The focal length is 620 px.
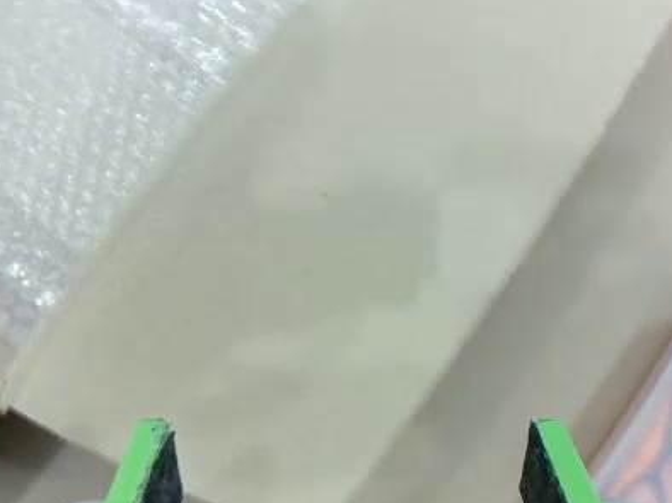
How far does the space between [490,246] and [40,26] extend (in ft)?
0.71

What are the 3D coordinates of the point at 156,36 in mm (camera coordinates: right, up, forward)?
(-79, 93, 249)

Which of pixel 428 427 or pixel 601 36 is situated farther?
pixel 428 427

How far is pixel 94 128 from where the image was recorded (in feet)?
0.80

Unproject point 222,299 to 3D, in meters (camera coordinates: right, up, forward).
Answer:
(-0.032, -0.013, 0.172)

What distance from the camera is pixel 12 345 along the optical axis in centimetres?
20.5

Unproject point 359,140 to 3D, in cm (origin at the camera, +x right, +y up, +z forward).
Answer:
(0.7, 3.3, 18.2)

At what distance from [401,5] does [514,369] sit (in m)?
0.16

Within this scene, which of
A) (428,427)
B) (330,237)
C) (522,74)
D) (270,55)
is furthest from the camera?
(428,427)

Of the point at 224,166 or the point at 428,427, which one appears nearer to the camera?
the point at 224,166

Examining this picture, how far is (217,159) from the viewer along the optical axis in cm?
16.2

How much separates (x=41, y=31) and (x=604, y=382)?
1.002 ft

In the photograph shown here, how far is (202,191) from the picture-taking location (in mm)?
162

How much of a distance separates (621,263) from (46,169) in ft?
0.86

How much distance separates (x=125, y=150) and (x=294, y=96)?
0.348 ft

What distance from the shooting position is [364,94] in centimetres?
17.9

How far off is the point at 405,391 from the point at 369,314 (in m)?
0.04

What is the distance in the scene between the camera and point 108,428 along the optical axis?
16.2 cm

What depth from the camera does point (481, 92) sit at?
20.1 cm

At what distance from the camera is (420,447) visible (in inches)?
10.03

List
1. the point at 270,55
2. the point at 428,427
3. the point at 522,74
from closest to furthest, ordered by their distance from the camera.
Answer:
the point at 270,55, the point at 522,74, the point at 428,427

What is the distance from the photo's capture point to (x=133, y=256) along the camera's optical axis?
6.18 inches

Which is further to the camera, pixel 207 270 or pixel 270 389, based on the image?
pixel 270 389
